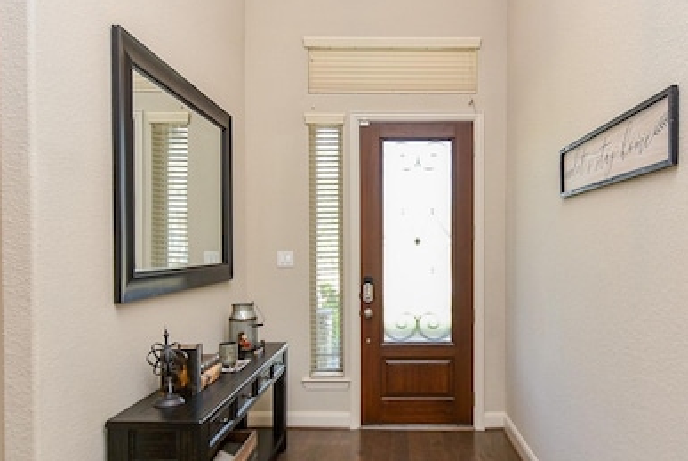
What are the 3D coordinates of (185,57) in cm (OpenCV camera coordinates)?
(-83, -92, 279)

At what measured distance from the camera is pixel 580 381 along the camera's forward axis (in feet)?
6.99

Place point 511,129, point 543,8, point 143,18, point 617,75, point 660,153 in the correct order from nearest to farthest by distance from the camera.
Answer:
1. point 660,153
2. point 617,75
3. point 143,18
4. point 543,8
5. point 511,129

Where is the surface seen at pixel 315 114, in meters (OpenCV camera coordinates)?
(-0.19, -0.85, 3.78)

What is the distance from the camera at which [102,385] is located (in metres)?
1.96

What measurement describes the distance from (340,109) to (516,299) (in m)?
1.88

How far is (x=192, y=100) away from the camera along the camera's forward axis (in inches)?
110

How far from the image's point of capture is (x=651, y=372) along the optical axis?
1.51m

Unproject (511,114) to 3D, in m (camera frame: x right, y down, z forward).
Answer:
(1.22, -0.83, 3.55)

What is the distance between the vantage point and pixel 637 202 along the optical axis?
1628 millimetres

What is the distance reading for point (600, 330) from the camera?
192cm

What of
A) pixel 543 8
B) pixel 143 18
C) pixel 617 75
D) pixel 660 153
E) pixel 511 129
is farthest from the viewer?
pixel 511 129

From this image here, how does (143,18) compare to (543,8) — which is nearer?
(143,18)

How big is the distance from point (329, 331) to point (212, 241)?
3.99ft

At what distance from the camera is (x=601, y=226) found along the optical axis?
192cm

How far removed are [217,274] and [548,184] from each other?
1.99 m

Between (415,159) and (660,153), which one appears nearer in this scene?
(660,153)

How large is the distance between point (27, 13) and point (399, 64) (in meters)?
2.58

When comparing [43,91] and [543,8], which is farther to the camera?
[543,8]

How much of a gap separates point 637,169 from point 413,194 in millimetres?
2213

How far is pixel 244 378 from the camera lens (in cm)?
257

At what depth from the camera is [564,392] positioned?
234 cm

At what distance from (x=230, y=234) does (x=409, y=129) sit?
4.97ft
